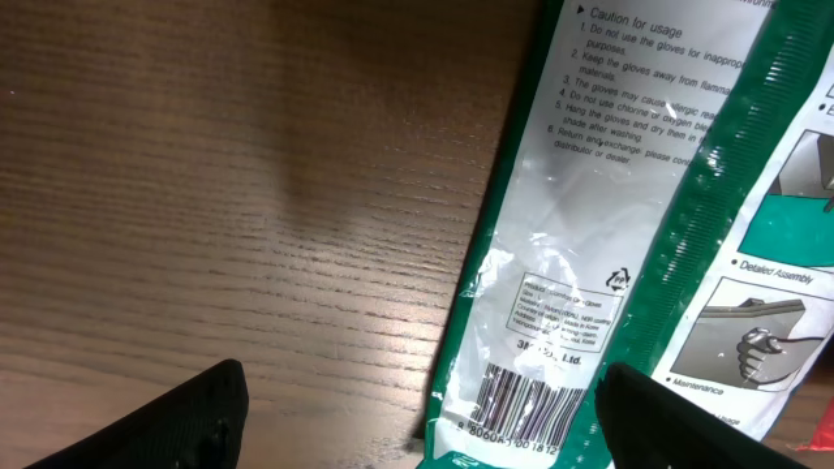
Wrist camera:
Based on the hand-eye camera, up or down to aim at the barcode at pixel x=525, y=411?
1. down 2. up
1. down
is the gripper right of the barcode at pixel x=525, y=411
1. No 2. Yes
1. No
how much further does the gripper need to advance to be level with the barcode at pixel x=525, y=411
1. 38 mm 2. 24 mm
1. 38 mm
